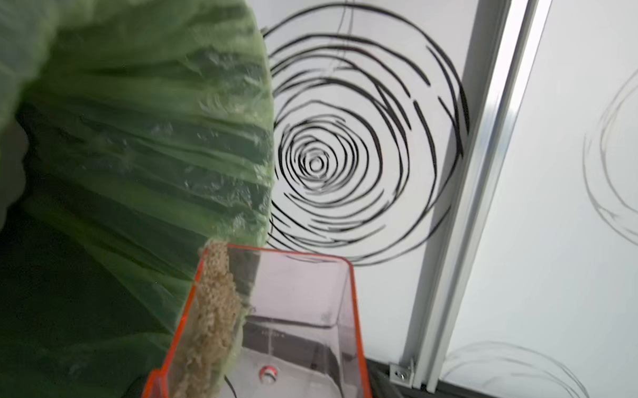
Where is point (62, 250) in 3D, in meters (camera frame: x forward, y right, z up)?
(0.223, -0.180, -0.034)

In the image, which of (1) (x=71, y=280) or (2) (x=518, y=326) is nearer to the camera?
(1) (x=71, y=280)

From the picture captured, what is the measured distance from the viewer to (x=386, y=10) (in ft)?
1.22

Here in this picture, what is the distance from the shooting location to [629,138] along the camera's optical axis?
38.3cm

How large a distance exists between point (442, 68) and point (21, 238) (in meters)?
0.41

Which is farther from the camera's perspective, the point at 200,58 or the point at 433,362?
the point at 433,362

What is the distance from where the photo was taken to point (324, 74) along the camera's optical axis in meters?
0.41

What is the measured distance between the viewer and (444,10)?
1.187ft

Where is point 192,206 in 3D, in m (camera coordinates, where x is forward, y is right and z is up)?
(0.232, -0.088, -0.005)

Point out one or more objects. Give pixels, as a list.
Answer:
- clear tray [289,354]
- shavings [207,339]

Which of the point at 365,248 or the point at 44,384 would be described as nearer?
the point at 44,384

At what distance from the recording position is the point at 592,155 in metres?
0.40

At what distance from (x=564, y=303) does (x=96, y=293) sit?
0.51 m

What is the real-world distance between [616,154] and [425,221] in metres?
0.18

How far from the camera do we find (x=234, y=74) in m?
0.19

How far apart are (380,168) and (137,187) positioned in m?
0.30

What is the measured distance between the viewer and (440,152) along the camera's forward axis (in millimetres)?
425

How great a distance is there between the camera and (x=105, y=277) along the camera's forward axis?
0.21 m
